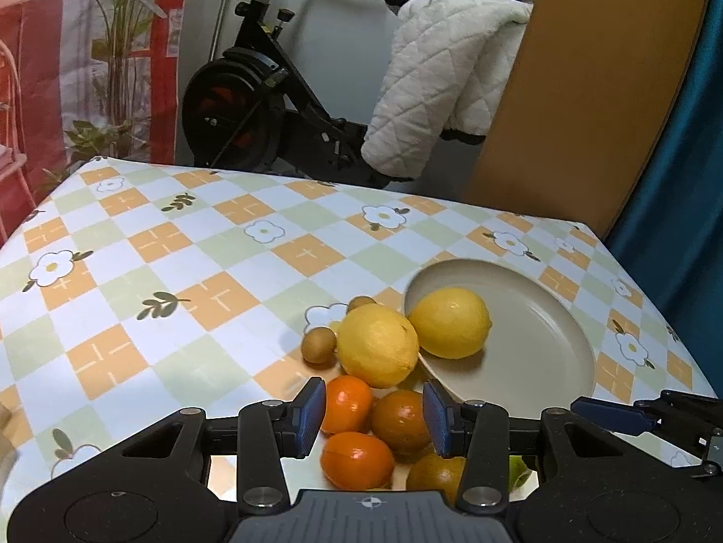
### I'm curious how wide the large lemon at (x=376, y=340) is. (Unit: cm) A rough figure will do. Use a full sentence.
Side to side, the width of the large lemon at (x=376, y=340) is about 6cm.

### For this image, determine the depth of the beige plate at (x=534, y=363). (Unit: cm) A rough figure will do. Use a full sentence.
From where the picture was taken, the beige plate at (x=534, y=363) is about 32cm away.

